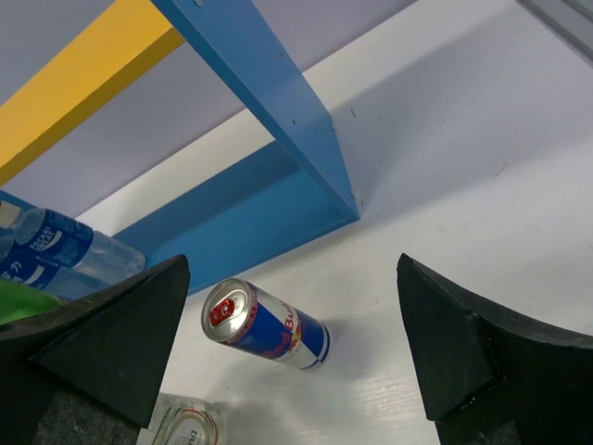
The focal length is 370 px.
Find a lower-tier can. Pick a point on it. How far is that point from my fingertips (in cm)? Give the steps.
Where the fingertips would meet: at (290, 266), depth ≈ 14.9 cm
Lower-tier can: at (246, 319), depth ≈ 27.4 cm
Forward = object depth − fingertip depth = 27.4 − 14.9 = 12.5 cm
Right of the fingertips ≈ -3.8 cm
Down from the fingertips ≈ 5.6 cm
Total distance = √(forward² + right² + down²) = √(12.5² + (-3.8)² + 5.6²) = 14.2 cm
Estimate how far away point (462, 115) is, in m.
0.42
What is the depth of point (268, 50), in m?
0.38
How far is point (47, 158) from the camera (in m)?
0.73
